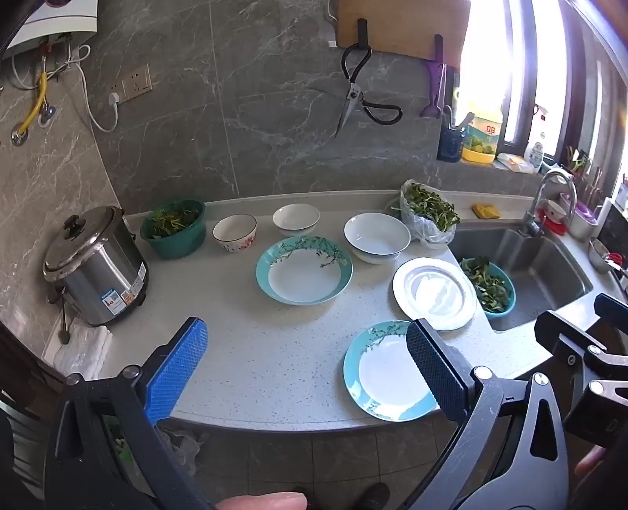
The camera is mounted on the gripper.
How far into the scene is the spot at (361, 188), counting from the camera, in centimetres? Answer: 72.5 centimetres
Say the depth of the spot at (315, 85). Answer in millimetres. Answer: 510 millimetres
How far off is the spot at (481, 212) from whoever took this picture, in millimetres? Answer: 779 millimetres
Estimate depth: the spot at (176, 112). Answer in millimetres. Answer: 516 millimetres
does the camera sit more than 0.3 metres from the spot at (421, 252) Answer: yes
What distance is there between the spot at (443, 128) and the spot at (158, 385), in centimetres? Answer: 87.3 centimetres
